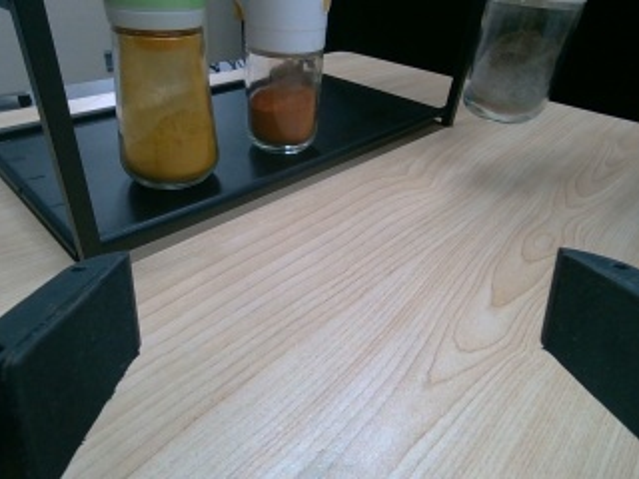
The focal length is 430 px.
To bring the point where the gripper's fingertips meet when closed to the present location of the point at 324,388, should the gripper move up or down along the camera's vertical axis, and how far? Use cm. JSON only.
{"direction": "down", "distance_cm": 6.0}

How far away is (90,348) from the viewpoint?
0.242 feet

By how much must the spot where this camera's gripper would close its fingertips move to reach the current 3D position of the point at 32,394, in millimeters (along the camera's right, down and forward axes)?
(-44, 16, -54)

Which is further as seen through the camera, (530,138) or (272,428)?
(530,138)

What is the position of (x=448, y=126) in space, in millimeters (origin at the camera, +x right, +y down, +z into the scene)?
(143, -126, 493)

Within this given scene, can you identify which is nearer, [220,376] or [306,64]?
[220,376]

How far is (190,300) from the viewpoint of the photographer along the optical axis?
0.231 metres

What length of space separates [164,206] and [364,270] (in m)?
0.138

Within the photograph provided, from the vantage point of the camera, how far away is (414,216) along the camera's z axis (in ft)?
1.066

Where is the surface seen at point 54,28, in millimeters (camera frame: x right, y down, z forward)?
(-873, -696, 1362)

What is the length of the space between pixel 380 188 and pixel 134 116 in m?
0.193

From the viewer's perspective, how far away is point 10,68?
132.3 centimetres

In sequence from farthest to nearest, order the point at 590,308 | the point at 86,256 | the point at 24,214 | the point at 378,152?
1. the point at 378,152
2. the point at 24,214
3. the point at 86,256
4. the point at 590,308

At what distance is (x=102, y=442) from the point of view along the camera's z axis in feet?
0.534

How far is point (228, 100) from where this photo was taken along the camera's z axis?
0.460 metres

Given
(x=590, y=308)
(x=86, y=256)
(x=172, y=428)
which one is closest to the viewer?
(x=590, y=308)

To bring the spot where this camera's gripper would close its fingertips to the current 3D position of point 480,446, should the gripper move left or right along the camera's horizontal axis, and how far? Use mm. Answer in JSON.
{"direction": "right", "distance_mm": 62}

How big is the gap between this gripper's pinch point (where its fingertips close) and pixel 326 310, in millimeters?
127

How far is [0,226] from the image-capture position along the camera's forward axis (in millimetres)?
270

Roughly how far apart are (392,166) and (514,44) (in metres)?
0.130

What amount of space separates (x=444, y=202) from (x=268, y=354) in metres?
0.204

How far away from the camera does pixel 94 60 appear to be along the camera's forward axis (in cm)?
149.9

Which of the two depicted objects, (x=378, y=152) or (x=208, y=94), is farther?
(x=378, y=152)

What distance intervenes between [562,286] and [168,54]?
24.2 centimetres

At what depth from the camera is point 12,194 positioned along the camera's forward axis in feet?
0.993

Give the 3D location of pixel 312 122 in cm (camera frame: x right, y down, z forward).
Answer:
(-0.6, -9.8, 36.3)

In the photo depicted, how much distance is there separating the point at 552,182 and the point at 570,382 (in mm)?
235
